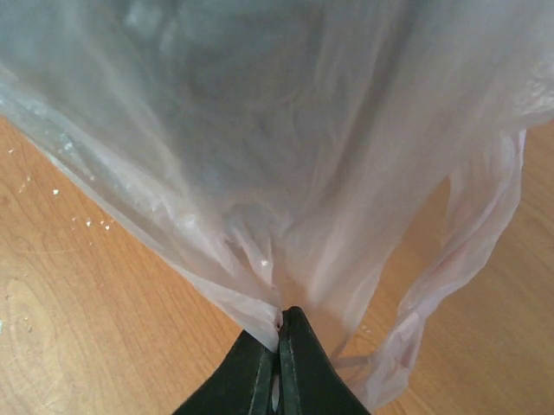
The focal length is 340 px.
Quick one: the spot at [277, 203] nearer the lens than the spot at [47, 217]? -> Yep.
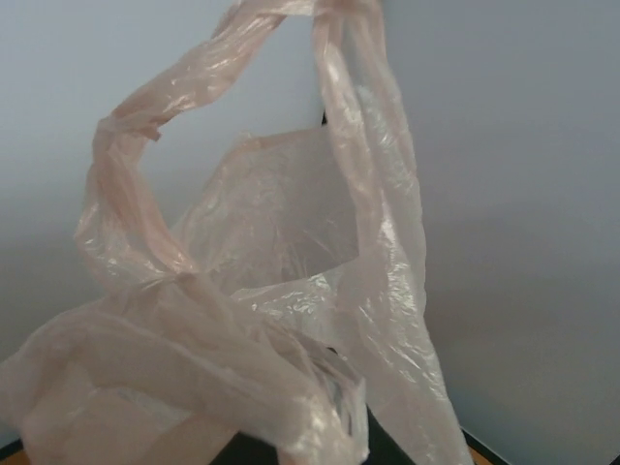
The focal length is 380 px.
Quick one: the spot at [432, 191] nearer the lens than the spot at [53, 189]? -> Nope.
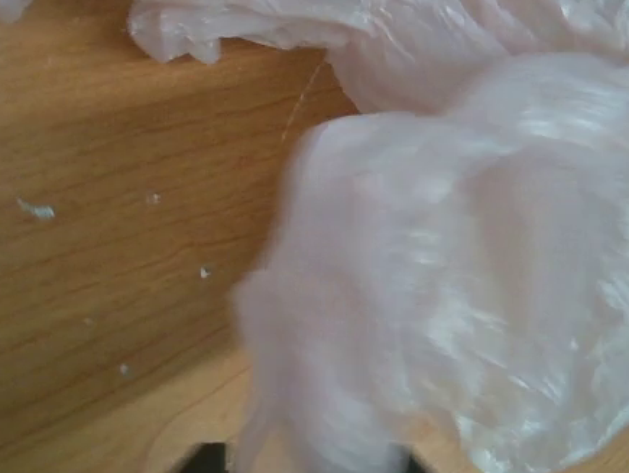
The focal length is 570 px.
Quick one: the spot at [51, 437] nearer the lens than the spot at [104, 20]? -> Yep.
